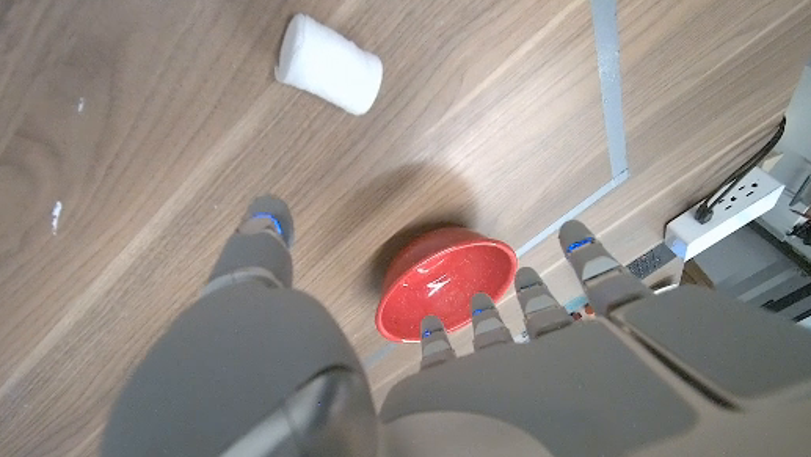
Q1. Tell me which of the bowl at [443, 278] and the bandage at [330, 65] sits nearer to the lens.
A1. Out of the bowl at [443, 278] and the bandage at [330, 65], closest to the camera is the bandage.

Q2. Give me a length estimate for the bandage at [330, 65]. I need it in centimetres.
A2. The actual length of the bandage at [330, 65] is close to 5.8 cm.

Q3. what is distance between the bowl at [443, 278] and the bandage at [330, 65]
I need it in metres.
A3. The 3D distance between the bowl at [443, 278] and the bandage at [330, 65] comes to 0.287 m.

